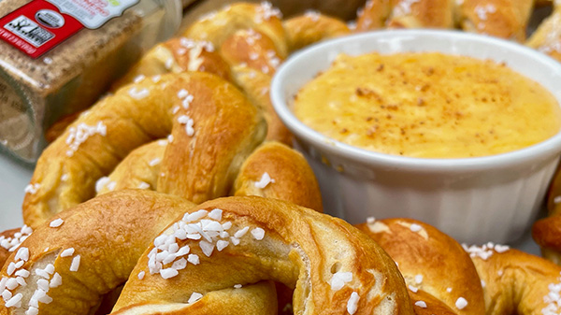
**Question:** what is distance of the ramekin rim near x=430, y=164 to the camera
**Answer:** 27.9 centimetres.

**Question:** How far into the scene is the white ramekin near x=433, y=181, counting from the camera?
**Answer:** 28.8 centimetres.

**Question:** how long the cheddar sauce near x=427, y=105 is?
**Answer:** 8.2 centimetres.

